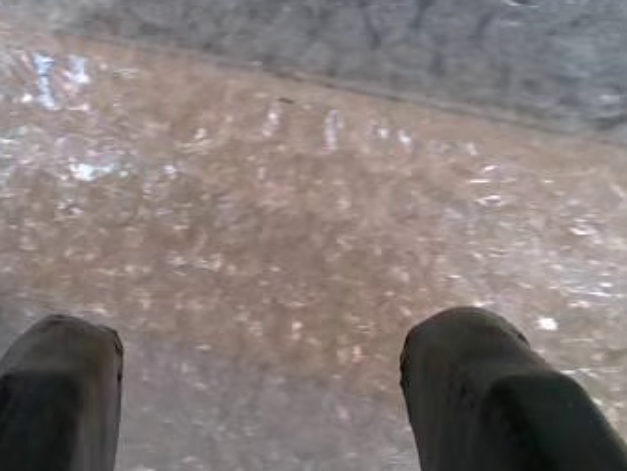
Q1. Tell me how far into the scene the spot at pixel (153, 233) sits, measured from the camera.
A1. Looking through the camera, the spot at pixel (153, 233) is about 14.4 cm away.

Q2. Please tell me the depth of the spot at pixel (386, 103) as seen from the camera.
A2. The estimated depth of the spot at pixel (386, 103) from the camera is 13.9 cm.

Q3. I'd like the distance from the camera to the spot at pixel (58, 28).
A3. The depth of the spot at pixel (58, 28) is 14.1 cm.

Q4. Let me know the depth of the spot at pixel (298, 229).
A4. The spot at pixel (298, 229) is at a depth of 14.3 cm.

